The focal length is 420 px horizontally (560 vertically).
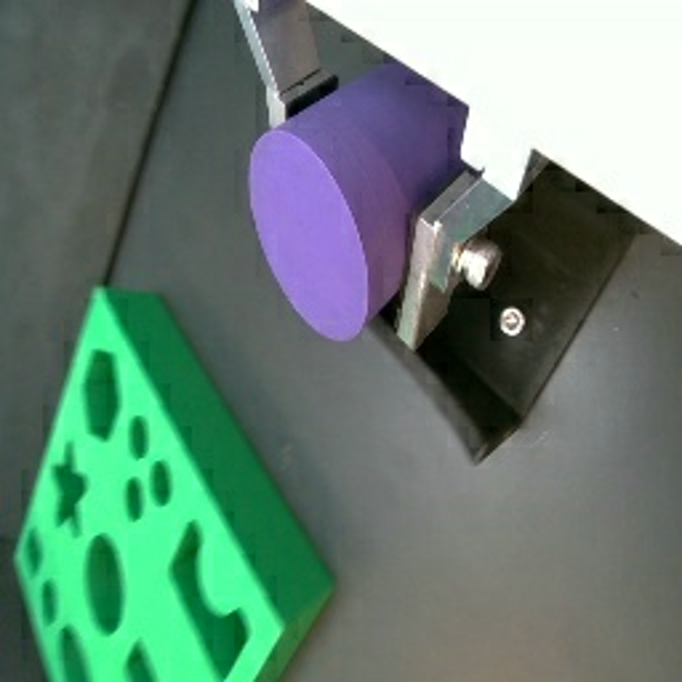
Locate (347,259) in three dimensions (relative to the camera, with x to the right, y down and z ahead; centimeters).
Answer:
(0.4, -1.7, 11.6)

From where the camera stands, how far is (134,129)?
1.132ft

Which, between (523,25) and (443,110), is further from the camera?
(443,110)

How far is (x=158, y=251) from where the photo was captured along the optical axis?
13.71 inches

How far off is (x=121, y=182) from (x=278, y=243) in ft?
0.926

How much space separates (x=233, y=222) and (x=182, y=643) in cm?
20.8

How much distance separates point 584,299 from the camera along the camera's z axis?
0.175 m

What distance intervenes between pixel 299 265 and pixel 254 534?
0.147m

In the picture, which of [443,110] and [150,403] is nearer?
[443,110]

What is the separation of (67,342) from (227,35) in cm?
26.1

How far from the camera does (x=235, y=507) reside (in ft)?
0.796

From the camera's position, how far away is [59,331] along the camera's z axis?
393mm

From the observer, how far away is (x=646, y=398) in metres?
0.168

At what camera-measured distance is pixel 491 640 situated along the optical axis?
0.656ft

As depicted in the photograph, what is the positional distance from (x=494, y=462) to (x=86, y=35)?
0.366 metres

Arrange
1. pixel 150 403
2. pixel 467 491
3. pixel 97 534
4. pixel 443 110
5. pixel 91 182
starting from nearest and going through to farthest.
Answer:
pixel 443 110 < pixel 467 491 < pixel 150 403 < pixel 97 534 < pixel 91 182

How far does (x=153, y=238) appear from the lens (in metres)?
0.353

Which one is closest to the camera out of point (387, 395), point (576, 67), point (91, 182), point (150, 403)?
point (576, 67)

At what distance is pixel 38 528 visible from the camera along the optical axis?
35.6 cm

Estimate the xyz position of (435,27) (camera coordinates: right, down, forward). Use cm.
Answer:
(1.9, -4.3, 7.6)

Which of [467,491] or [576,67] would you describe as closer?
[576,67]

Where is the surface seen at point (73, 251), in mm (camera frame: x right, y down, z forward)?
(-233, -62, 370)

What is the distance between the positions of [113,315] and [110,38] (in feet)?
0.543
